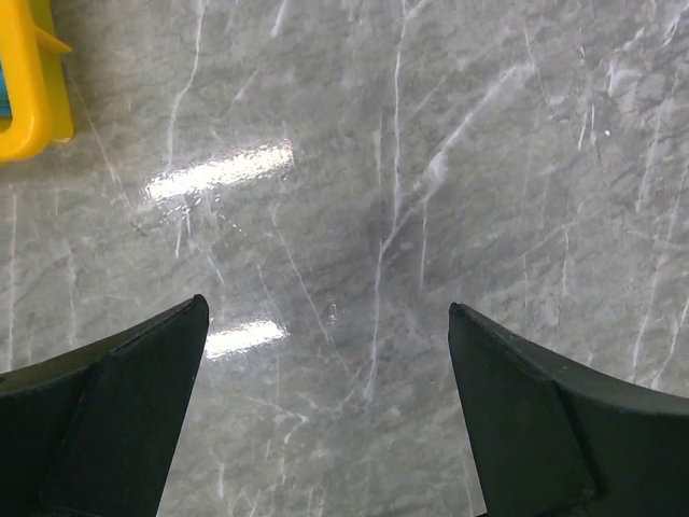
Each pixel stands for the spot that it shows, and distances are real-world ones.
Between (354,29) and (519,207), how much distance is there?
0.518 feet

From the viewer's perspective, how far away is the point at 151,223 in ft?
0.870

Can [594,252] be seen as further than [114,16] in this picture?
Yes

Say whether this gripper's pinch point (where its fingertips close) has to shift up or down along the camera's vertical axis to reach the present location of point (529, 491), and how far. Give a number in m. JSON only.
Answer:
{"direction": "down", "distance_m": 0.029}

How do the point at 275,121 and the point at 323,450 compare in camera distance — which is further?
the point at 323,450

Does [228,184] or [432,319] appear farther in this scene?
[432,319]

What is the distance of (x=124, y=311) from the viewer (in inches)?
10.69

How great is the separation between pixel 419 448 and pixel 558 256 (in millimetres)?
170

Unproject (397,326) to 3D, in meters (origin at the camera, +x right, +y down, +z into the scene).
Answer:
(0.038, 0.045, 0.290)

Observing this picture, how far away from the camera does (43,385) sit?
73mm

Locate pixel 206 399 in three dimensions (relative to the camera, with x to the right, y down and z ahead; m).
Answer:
(-0.093, 0.094, 0.285)

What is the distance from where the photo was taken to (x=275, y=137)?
265 mm

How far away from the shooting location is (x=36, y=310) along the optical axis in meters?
0.266

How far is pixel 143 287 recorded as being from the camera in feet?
0.887

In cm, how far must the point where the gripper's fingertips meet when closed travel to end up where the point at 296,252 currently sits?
13.2

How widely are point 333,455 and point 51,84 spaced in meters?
0.289

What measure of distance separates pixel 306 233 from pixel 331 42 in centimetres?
11.9

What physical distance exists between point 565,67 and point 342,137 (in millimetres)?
155

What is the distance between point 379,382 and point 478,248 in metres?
0.116

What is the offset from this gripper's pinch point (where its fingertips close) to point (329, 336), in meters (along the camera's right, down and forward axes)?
(-0.003, 0.034, 0.138)

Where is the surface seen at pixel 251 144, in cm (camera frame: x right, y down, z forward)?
(-5.7, -7.3, 26.4)

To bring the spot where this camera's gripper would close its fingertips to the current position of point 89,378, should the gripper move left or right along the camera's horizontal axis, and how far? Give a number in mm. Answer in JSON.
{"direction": "left", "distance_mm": 44}

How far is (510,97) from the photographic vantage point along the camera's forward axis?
27.5 cm

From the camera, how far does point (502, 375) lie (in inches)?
3.88

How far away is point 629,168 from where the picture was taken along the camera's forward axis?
290 mm
